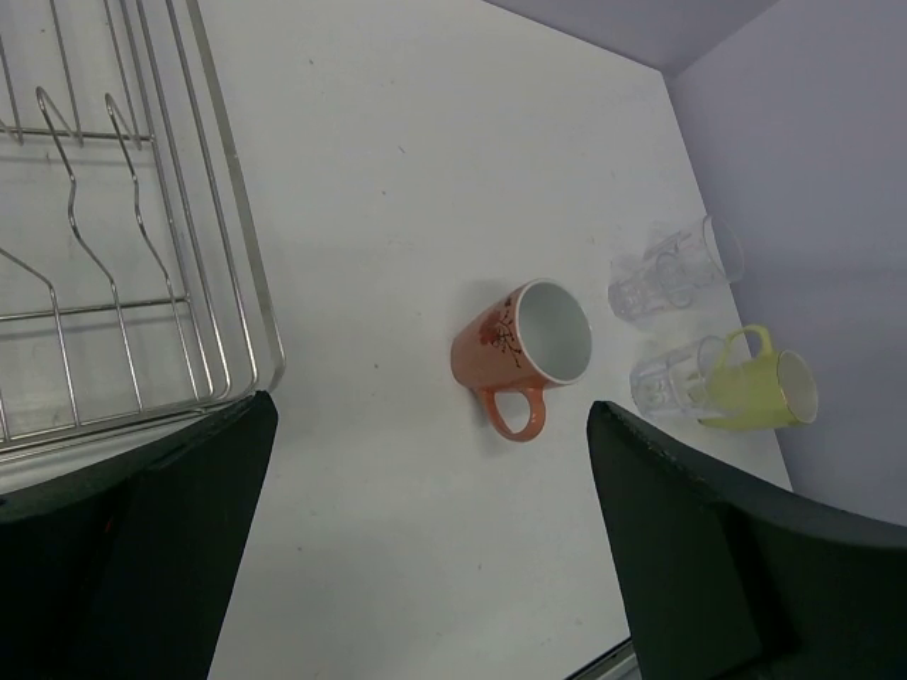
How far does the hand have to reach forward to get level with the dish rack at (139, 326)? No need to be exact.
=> 14 cm along the approach axis.
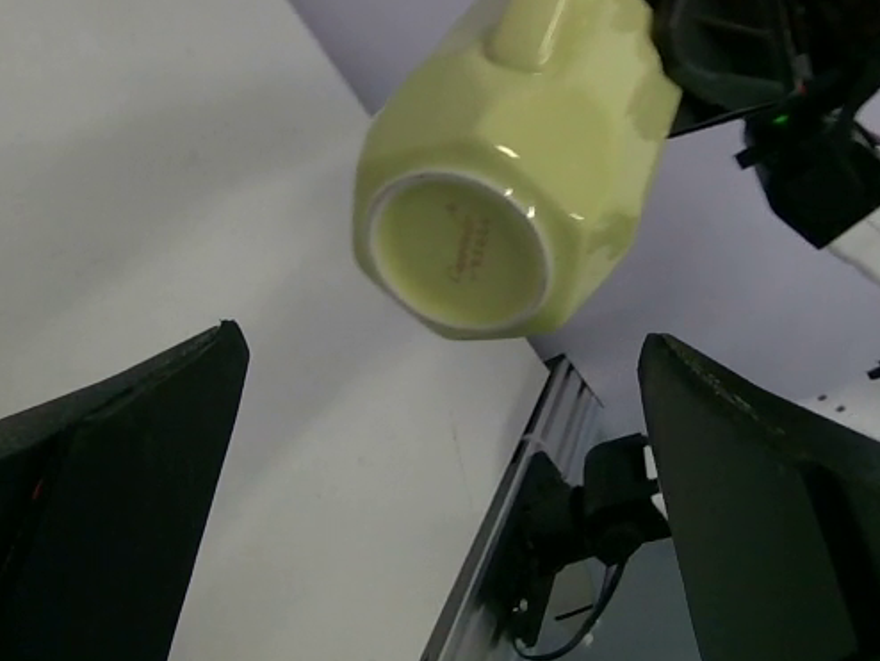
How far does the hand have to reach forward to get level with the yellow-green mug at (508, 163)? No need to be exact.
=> 3 cm along the approach axis.
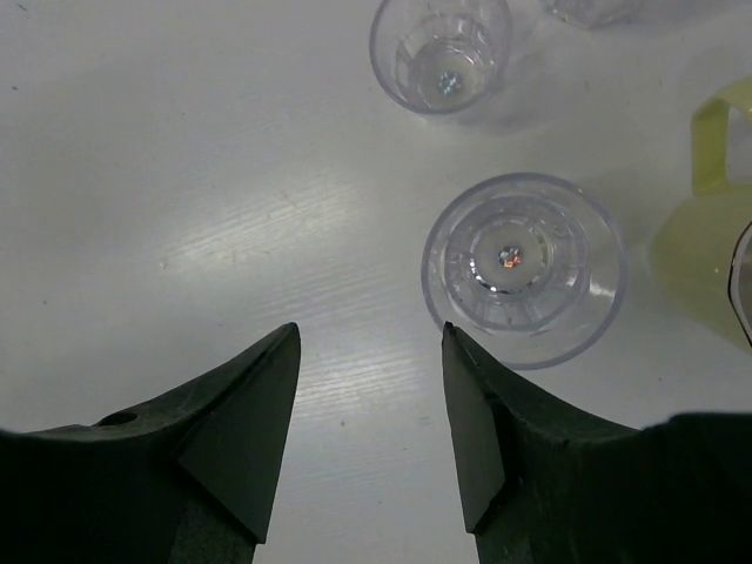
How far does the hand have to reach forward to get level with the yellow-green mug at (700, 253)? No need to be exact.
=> 4 cm along the approach axis.
